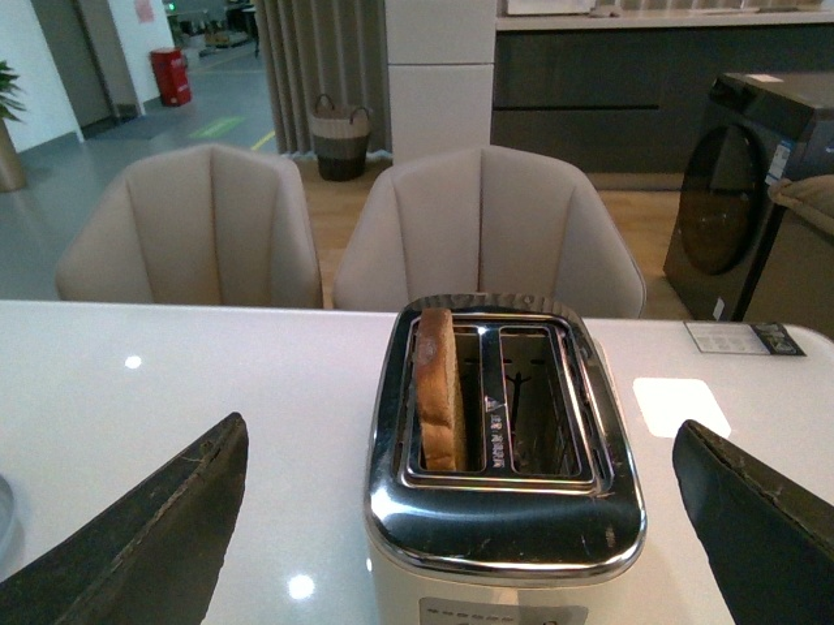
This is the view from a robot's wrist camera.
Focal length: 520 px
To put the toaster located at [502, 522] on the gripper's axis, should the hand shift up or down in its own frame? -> down
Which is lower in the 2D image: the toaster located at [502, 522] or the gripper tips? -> the toaster located at [502, 522]
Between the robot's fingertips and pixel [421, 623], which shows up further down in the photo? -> pixel [421, 623]
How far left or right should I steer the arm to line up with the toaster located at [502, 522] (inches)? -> right: 1.4
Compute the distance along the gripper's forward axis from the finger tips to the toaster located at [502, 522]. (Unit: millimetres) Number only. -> 97
